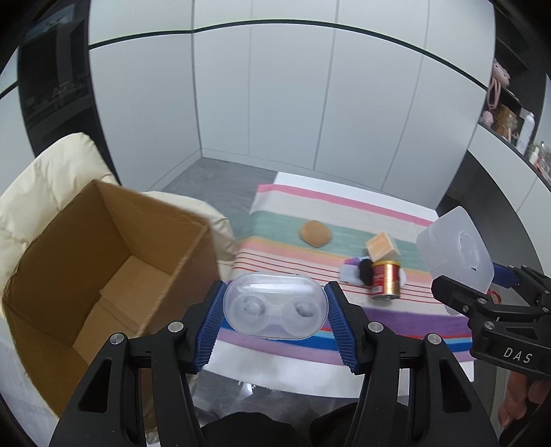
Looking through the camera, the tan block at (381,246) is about 37.5cm away.
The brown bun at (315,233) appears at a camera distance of 43.9cm.
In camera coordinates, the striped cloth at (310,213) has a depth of 49.8cm.
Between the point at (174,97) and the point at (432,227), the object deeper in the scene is the point at (174,97).
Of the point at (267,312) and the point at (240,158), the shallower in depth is the point at (267,312).
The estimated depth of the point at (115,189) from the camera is 26.4cm.
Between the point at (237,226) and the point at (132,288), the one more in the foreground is the point at (132,288).
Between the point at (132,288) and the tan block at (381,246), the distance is 51.8cm.
